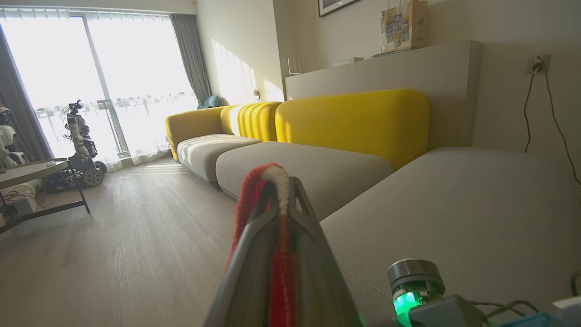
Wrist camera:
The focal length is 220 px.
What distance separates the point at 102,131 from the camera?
Approx. 3.05 metres
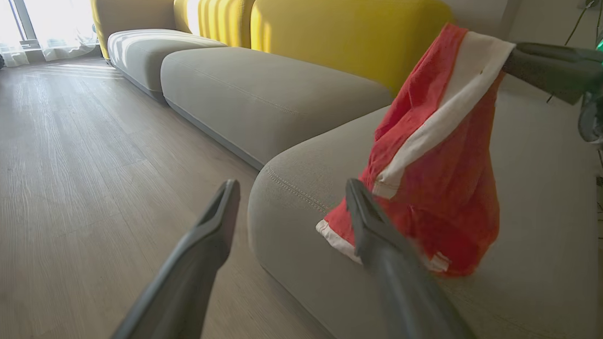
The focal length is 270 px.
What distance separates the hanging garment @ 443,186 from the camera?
Approx. 0.26 metres
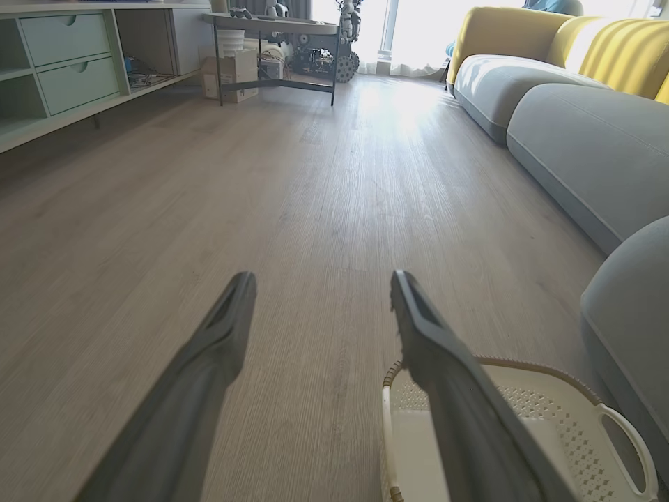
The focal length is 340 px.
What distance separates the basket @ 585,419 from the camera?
Approx. 0.46 metres
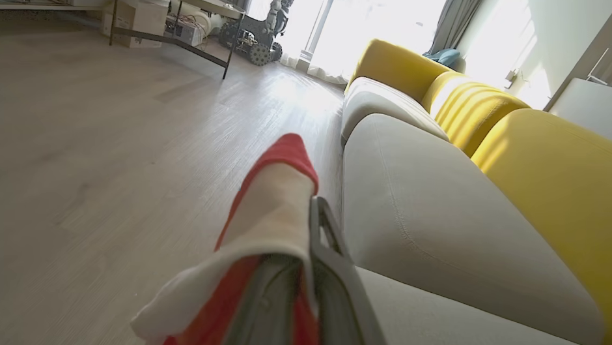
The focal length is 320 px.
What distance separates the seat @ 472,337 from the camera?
Approx. 0.45 metres
